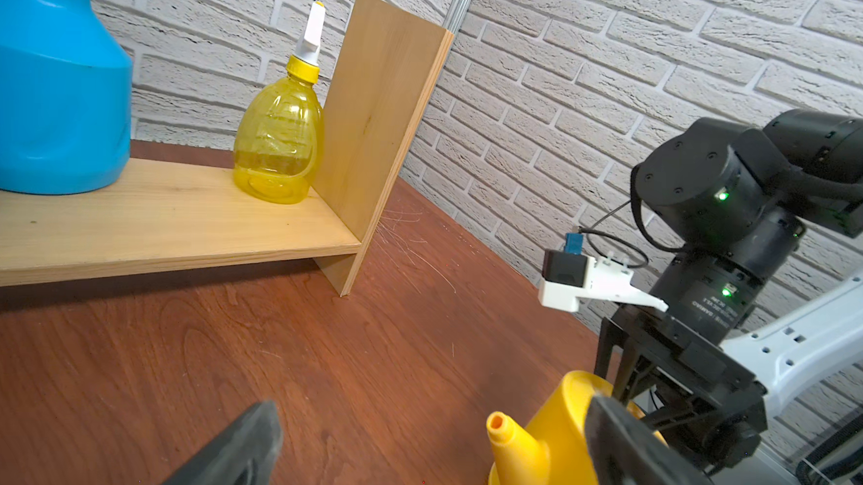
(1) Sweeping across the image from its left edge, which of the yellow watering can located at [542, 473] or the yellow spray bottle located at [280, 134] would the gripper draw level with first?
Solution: The yellow spray bottle.
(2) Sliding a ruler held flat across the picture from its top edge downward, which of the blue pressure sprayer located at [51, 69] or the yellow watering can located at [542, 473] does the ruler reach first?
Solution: The blue pressure sprayer.
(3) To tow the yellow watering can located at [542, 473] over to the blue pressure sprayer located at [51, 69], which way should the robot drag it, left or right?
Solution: Left.
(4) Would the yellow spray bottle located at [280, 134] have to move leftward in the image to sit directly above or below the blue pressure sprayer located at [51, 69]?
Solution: Yes.
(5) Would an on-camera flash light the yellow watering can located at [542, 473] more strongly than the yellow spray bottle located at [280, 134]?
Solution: Yes.
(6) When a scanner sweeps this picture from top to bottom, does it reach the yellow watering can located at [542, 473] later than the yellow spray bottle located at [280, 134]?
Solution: Yes.
